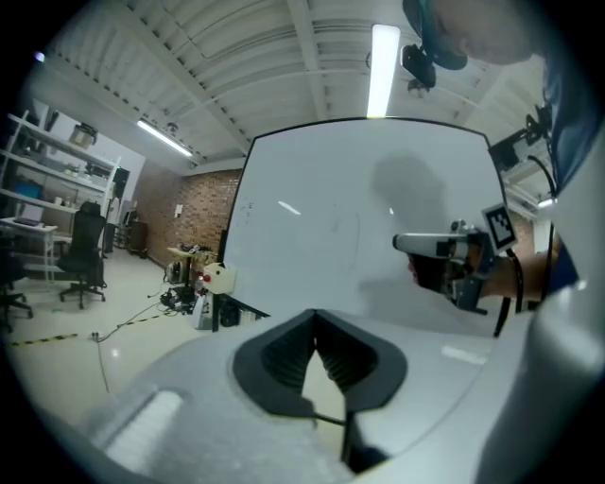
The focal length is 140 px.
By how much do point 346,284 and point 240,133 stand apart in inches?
92.17

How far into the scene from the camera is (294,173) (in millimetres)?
544

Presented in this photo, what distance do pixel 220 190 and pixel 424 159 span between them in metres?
2.584

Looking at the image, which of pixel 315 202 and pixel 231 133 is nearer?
pixel 315 202

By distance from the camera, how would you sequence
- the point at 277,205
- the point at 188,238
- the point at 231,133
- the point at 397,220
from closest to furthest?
the point at 397,220
the point at 277,205
the point at 231,133
the point at 188,238

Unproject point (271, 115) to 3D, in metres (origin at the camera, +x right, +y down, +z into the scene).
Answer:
(-0.400, -1.519, 1.389)

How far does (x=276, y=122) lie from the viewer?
1.493m

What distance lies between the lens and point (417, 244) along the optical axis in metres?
0.165

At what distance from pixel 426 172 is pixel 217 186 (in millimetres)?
2685

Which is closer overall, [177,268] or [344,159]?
[344,159]

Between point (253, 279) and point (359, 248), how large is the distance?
423mm

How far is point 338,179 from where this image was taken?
0.471 meters

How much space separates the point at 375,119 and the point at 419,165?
0.267 meters

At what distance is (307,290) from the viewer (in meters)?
0.466

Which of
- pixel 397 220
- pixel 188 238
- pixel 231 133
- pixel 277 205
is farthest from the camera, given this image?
pixel 188 238

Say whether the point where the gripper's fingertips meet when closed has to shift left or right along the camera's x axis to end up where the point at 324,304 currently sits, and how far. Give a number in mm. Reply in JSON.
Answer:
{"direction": "right", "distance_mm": 57}

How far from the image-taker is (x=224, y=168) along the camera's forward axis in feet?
7.073

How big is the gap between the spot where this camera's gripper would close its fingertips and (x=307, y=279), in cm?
37.0

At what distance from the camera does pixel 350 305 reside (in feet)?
1.339

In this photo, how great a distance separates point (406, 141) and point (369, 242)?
40.5 cm

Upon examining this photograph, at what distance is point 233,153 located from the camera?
2161mm

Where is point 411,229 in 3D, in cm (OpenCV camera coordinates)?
(31.6, -3.4, 36.5)

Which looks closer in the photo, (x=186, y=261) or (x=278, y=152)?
(x=278, y=152)

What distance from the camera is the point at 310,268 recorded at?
0.472 meters

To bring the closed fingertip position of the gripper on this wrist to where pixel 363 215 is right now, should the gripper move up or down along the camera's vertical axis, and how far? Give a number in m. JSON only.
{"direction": "up", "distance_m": 0.134}

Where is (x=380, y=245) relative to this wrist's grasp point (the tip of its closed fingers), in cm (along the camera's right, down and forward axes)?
(21.7, -3.9, 28.7)

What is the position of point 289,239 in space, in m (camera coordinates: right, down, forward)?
(-0.054, -0.003, 0.515)
